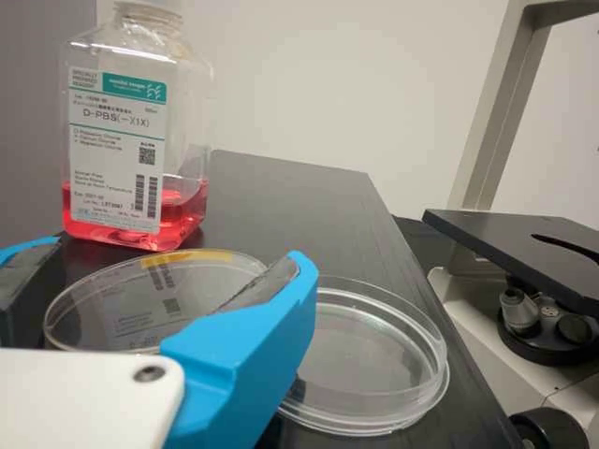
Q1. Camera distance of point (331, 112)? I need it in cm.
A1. Approx. 115.2 cm.

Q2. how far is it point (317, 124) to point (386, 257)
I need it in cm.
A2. Approx. 89.6 cm.

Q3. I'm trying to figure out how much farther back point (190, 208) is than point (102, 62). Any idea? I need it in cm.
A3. Approx. 5.7 cm.

